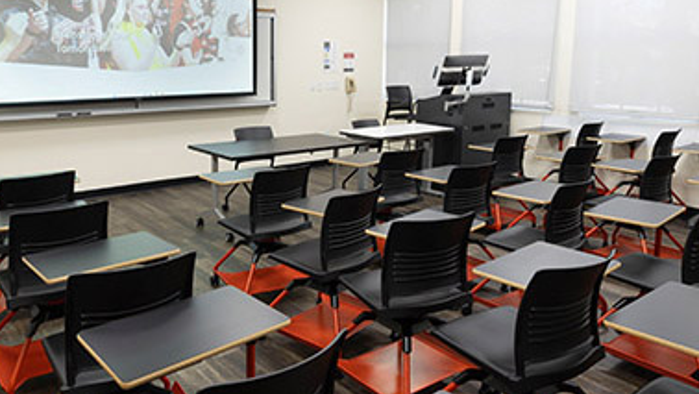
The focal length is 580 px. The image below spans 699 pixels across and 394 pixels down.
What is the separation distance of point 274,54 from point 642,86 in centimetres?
436

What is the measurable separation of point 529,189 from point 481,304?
87 centimetres

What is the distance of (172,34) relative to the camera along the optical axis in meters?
6.46

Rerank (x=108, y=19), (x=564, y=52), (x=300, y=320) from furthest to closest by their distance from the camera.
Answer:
(x=564, y=52) > (x=108, y=19) > (x=300, y=320)

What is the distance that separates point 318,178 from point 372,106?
2028 millimetres

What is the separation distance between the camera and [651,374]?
10.6ft

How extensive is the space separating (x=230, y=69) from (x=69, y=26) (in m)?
2.08

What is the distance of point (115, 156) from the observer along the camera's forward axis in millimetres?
6417

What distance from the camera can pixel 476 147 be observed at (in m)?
6.53

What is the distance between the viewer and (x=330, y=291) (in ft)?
10.7

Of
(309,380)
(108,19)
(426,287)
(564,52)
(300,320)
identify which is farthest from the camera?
(564,52)

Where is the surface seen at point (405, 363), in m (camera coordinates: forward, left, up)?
(3.00, -0.26, -0.81)

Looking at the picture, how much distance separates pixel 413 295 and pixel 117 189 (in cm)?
473

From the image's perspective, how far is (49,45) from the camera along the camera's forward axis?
550 cm

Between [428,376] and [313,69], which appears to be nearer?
[428,376]

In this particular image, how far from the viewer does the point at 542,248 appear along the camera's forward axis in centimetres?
298

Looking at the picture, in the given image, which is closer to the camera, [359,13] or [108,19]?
[108,19]

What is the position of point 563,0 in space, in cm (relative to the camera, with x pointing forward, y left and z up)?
(708, -249, 236)

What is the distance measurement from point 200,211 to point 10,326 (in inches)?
107

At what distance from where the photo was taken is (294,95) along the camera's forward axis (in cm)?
812

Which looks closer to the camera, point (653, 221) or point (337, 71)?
point (653, 221)

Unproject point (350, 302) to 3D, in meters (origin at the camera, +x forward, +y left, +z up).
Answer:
(3.87, 0.02, -0.67)

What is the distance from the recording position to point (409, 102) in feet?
27.4
